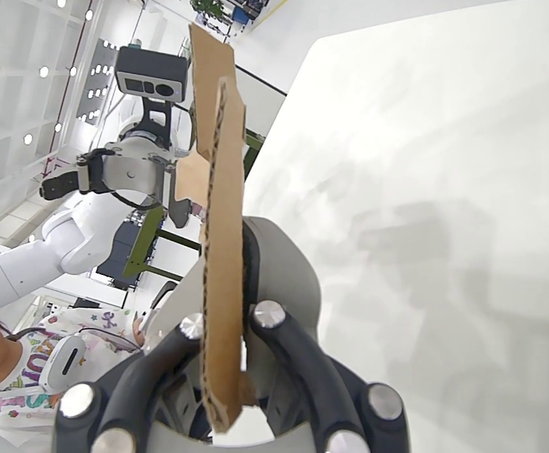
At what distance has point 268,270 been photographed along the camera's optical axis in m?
0.099

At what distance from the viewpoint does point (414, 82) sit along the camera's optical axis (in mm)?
321

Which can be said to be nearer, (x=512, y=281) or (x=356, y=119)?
(x=512, y=281)

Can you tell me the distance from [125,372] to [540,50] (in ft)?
0.983

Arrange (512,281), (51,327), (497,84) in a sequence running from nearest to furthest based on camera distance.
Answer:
(512,281) → (497,84) → (51,327)

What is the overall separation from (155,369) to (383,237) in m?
0.252

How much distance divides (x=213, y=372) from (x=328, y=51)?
1.950ft

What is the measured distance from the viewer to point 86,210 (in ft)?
1.672

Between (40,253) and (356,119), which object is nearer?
(356,119)

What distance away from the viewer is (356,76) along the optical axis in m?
0.434

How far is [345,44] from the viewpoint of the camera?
1.625 ft

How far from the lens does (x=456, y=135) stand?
253 millimetres

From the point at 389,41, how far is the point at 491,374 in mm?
377

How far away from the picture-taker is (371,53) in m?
0.417

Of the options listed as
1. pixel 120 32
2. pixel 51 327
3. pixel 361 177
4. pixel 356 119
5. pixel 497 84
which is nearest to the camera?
pixel 497 84

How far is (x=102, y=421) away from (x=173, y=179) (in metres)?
0.277

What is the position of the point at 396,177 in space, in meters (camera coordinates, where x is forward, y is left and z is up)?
(0.298, -0.112, 0.046)

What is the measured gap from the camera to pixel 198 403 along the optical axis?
81 mm

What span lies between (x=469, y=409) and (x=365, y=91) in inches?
13.94

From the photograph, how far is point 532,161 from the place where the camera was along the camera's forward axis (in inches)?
7.65

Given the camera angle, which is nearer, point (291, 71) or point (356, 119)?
point (356, 119)

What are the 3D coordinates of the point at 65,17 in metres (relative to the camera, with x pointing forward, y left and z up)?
(5.293, 3.863, 3.902)

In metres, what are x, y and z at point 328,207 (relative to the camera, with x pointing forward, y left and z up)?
(0.384, -0.063, 0.024)
